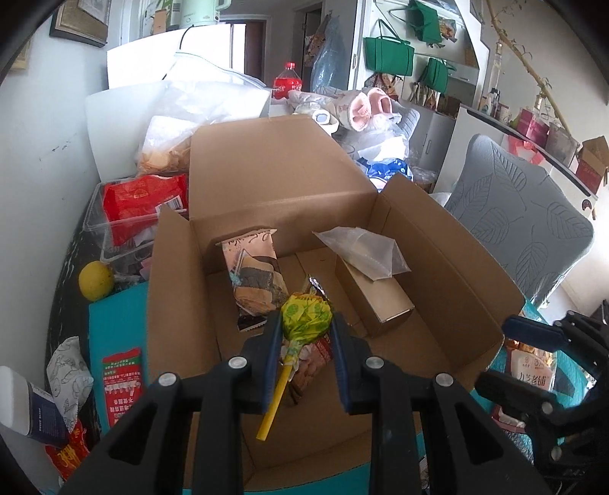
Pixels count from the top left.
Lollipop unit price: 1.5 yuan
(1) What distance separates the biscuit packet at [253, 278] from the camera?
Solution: around 234 mm
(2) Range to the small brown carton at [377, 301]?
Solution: around 219 mm
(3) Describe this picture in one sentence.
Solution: A black gripper holds a wrapped lollipop over a cardboard box with a few packaged items in it, on a cluttered table in a home.
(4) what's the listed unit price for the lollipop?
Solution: 1.5 yuan
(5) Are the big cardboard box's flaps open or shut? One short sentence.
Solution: The flaps are open.
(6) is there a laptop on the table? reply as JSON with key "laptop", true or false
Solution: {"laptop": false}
